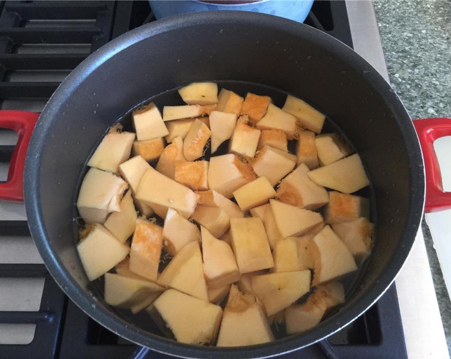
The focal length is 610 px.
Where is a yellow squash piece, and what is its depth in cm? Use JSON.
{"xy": [186, 317], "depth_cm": 41.1}
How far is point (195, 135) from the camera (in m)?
0.498
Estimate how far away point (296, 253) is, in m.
0.438
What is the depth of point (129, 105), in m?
0.513
